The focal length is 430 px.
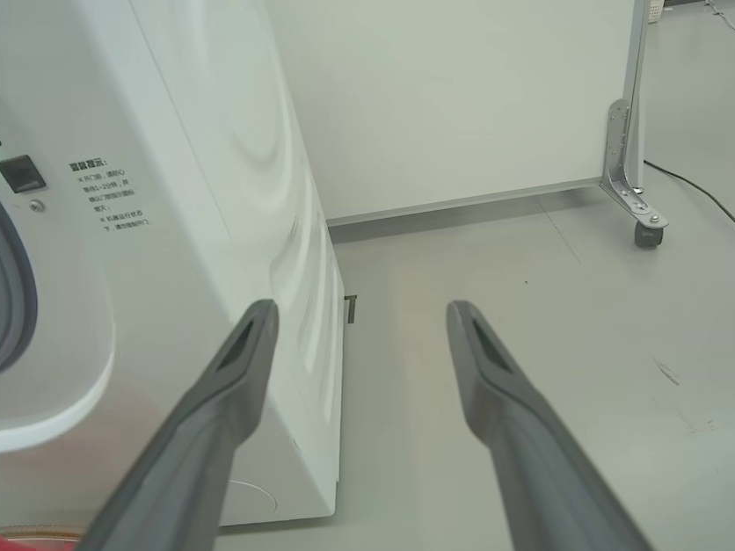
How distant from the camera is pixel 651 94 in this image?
5.167ft

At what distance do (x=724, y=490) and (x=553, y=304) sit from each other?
370 millimetres

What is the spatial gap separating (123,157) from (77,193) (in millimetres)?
40

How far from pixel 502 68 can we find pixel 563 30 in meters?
0.117

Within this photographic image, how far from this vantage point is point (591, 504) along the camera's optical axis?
0.196 feet

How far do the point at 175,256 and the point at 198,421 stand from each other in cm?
23.6

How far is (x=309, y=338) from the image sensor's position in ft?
1.753

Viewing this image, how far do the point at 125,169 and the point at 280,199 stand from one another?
279 millimetres

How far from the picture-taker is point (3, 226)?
0.288m

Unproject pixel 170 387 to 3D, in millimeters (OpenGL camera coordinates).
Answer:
(-170, -96, -358)

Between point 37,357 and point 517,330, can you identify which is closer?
point 37,357

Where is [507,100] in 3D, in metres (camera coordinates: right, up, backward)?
(0.269, 0.336, -0.873)

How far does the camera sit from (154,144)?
0.251m

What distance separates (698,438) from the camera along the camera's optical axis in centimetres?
53.9

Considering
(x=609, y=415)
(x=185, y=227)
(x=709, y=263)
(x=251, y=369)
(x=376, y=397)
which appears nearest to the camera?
(x=251, y=369)

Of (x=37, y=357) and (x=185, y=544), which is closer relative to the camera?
(x=185, y=544)

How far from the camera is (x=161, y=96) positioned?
10.64 inches

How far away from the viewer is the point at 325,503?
49.2 centimetres

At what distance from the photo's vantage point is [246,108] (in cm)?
44.8

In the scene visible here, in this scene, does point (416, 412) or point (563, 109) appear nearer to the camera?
point (416, 412)

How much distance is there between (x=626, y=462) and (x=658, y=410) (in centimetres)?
9.9

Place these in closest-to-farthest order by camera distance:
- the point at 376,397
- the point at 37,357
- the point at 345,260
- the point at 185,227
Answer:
the point at 185,227
the point at 37,357
the point at 376,397
the point at 345,260

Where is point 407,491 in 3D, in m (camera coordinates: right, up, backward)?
(0.052, -0.283, -0.549)
